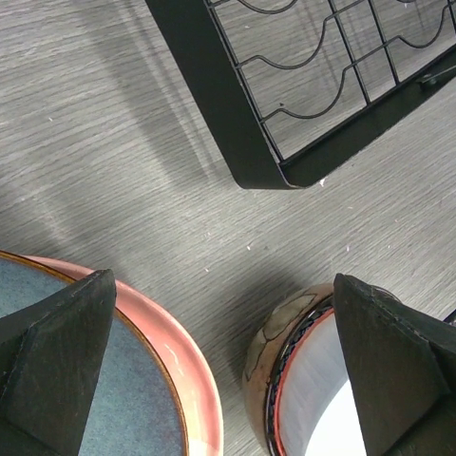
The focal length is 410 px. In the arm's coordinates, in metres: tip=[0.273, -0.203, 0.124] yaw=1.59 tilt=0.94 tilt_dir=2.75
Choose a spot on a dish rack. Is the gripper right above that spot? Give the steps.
Dish rack: pixel (309, 71)
Where the gripper would land: (134, 253)
Error right in the image ≈ 0.123 m
Error up in the image ≈ 0.125 m
Image right, in the arm's axes = (cos(yaw), sin(yaw)) = (cos(1.59), sin(1.59)) = (-0.019, 1.000)
Image up, in the arm's axes = (-sin(yaw), cos(yaw)) = (-1.000, -0.019)
Move = error right × image right + error up × image up = 0.123 × (-0.019, 1.000) + 0.125 × (-1.000, -0.019) = (-0.127, 0.121) m
New position = tip + move = (0.273, -0.203) + (-0.127, 0.121) = (0.146, -0.082) m
Length of the move = √((-0.127)² + 0.121²) = 0.175 m
Lined up (within 0.02 m)? 0.175 ≥ 0.02, so no
